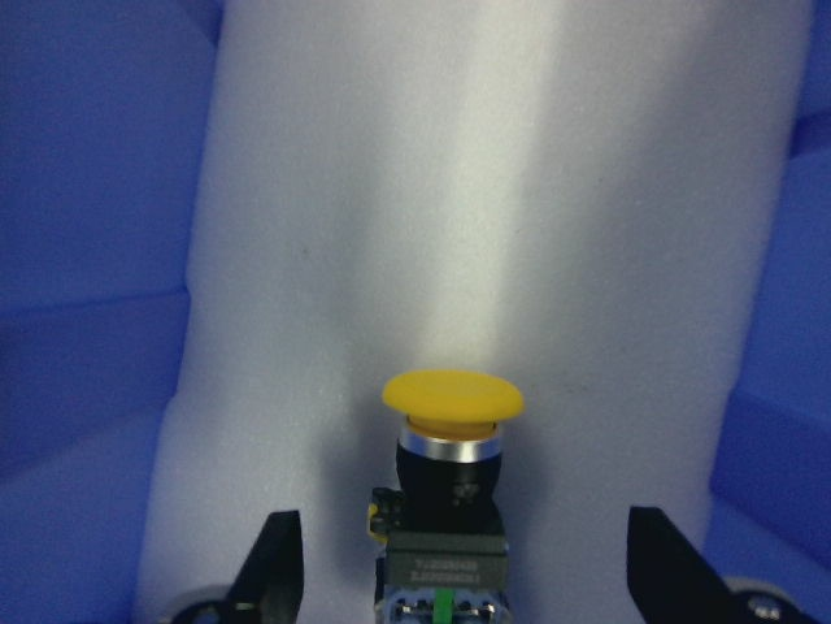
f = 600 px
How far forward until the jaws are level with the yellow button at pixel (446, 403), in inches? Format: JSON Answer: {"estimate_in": 0.5}
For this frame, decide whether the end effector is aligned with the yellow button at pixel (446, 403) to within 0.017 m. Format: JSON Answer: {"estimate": false}
